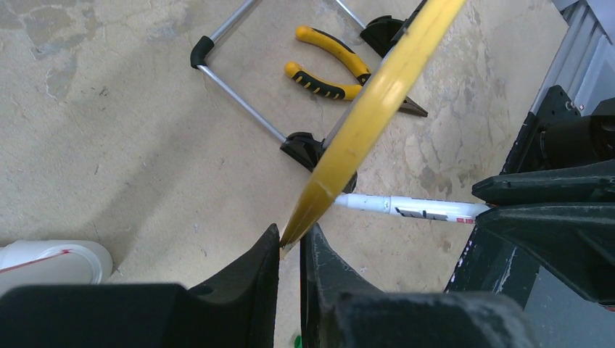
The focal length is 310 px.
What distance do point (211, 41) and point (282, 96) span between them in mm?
70

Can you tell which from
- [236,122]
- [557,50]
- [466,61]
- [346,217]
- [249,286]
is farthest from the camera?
[557,50]

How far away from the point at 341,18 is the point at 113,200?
0.26 meters

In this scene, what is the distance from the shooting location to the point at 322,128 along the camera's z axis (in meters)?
0.29

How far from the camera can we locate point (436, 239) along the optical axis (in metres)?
0.33

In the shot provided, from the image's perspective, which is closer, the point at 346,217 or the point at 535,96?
the point at 346,217

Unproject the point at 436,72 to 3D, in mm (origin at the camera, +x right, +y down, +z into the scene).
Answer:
(142, -120, 357)

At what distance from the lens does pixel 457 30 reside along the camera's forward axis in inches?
14.97

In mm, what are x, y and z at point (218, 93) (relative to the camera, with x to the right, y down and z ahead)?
(-76, -67, 251)

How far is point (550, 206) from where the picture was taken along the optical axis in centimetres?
12.7

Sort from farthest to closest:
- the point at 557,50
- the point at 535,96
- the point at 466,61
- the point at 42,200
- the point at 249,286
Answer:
the point at 557,50 → the point at 535,96 → the point at 466,61 → the point at 42,200 → the point at 249,286

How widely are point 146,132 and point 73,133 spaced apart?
4.4cm

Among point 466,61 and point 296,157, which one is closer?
point 296,157

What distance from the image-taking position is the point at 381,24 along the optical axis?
0.31m

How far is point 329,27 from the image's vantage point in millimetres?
303

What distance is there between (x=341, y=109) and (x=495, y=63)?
25.3cm

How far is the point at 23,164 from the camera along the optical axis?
0.20 m

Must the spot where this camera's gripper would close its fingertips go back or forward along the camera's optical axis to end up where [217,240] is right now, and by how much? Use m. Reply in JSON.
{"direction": "forward", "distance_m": 0.089}

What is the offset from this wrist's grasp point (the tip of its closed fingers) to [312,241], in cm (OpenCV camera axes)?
(0.8, -0.1, -3.5)

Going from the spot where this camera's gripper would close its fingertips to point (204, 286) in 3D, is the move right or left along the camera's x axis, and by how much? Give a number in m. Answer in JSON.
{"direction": "left", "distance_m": 0.018}

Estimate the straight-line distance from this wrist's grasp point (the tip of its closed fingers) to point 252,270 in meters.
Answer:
0.06

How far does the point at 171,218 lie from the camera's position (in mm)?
226

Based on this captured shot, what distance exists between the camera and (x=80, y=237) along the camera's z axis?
0.20 metres

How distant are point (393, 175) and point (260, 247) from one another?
0.755 ft

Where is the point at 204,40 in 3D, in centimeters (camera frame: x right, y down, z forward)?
(-8.4, -10.5, 24.0)

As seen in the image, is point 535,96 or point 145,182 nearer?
point 145,182

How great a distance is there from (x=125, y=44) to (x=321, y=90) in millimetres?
155
